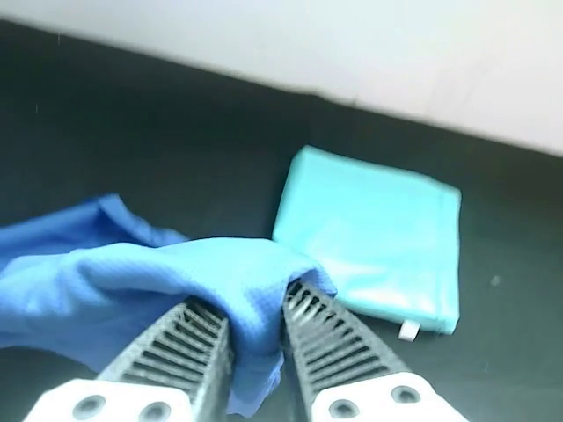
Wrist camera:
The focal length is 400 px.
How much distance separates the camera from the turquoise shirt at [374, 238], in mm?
366 millimetres

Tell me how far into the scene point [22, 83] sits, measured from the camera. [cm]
39.2 centimetres

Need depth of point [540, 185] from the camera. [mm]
477 millimetres

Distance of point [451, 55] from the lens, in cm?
42.7 centimetres

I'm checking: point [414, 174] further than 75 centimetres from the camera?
No

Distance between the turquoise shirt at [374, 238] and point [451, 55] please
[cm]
22.2 centimetres

